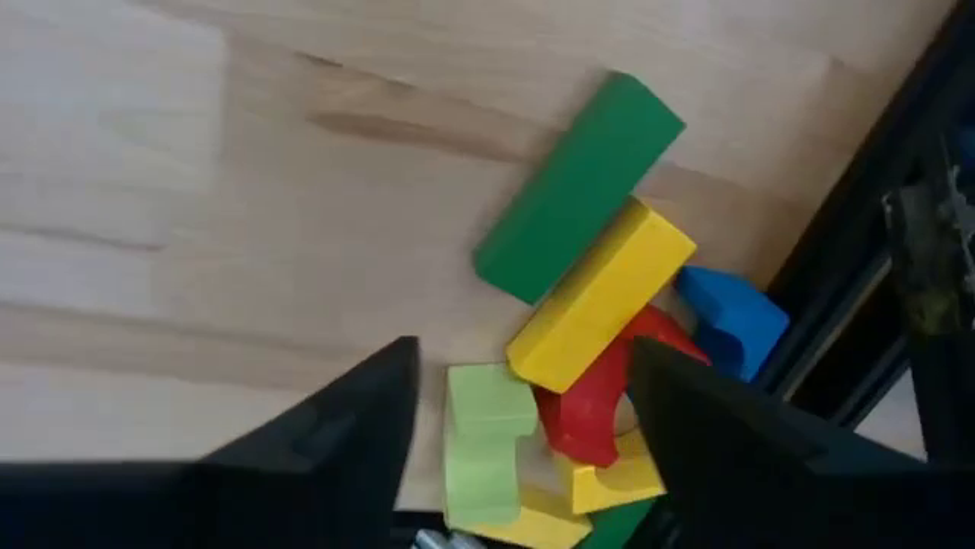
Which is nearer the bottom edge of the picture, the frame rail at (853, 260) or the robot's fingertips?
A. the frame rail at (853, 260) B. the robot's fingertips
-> B. the robot's fingertips
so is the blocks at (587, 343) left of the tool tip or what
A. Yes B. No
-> B. No
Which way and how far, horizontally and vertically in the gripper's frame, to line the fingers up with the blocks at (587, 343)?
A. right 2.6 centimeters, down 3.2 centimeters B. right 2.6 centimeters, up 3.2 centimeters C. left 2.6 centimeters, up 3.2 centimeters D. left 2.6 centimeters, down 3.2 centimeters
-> A. right 2.6 centimeters, down 3.2 centimeters
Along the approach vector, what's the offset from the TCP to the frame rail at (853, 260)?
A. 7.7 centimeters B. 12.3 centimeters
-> A. 7.7 centimeters
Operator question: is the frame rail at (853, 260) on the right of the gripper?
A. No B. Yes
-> B. Yes
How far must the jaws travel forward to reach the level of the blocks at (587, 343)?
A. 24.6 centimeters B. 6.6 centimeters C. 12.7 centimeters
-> B. 6.6 centimeters
